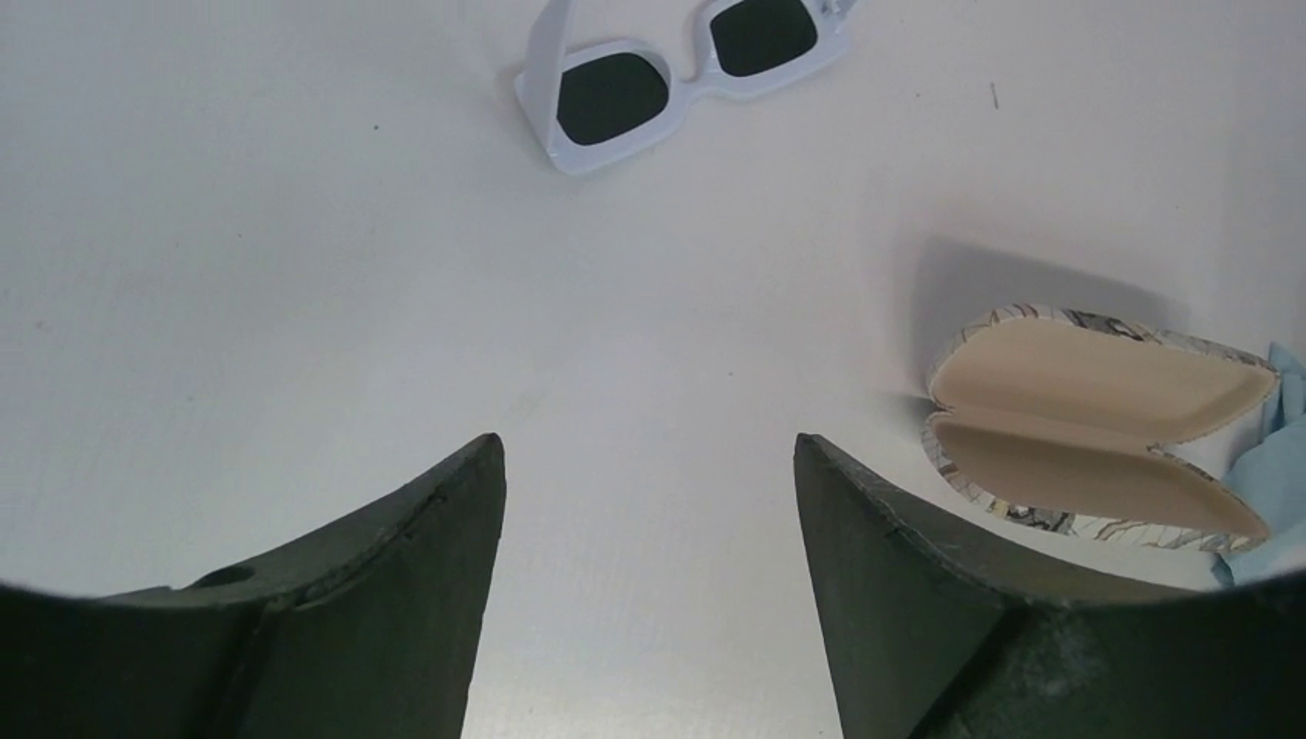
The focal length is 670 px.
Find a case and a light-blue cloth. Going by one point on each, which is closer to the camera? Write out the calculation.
Case: at (1068, 388), depth ≈ 29.5 cm
Light-blue cloth: at (1266, 476), depth ≈ 32.9 cm
Depths: 29.5 < 32.9
Answer: case
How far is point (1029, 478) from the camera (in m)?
0.265
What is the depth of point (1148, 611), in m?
0.043
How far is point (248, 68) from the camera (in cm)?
23.6
